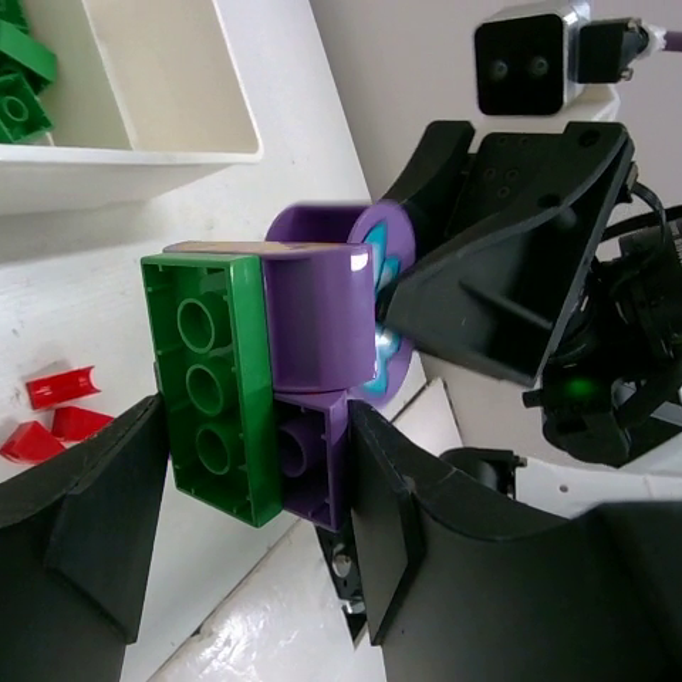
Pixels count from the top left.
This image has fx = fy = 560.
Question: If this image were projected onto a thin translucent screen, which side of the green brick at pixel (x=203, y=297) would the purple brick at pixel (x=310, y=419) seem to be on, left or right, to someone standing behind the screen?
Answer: Left

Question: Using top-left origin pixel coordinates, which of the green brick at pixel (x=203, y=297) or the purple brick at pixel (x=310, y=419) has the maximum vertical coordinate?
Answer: The purple brick

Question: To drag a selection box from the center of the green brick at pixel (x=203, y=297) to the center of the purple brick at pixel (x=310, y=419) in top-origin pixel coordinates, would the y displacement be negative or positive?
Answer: Positive

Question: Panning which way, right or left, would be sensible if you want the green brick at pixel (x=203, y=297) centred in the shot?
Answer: Left

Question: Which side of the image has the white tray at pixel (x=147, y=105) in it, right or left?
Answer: Left

